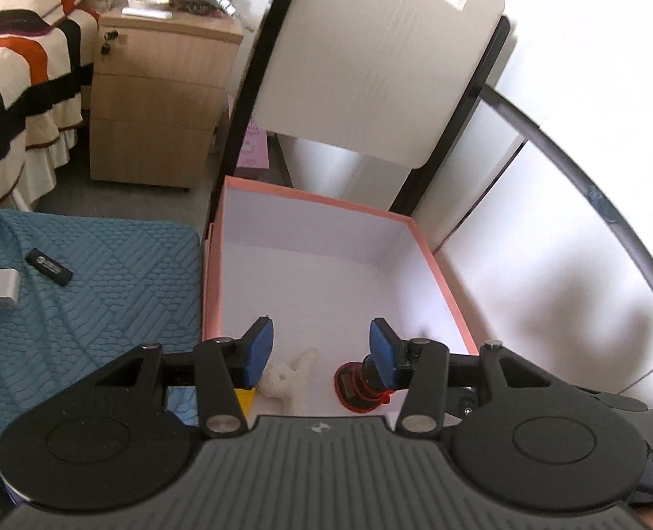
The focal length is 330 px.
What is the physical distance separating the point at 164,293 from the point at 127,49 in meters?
0.710

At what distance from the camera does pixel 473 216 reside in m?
0.483

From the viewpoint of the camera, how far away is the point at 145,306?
36.5cm

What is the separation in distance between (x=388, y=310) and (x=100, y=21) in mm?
969

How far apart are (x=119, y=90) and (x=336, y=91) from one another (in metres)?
0.712

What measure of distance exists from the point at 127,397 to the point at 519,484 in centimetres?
8.2

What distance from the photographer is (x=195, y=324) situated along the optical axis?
0.376 meters

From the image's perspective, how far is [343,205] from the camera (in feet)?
1.605

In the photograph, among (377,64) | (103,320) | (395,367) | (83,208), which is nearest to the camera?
(395,367)

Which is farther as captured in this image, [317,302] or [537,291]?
[317,302]

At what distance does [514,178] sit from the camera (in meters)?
0.413

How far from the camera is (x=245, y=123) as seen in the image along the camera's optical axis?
0.386 m

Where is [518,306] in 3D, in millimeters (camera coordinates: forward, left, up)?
(414, -273, -62)

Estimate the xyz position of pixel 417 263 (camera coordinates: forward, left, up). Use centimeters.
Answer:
(50.4, -14.1, 0.1)

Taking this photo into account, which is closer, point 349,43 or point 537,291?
point 349,43

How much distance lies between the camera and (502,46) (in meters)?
0.378

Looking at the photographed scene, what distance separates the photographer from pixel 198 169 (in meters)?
1.018
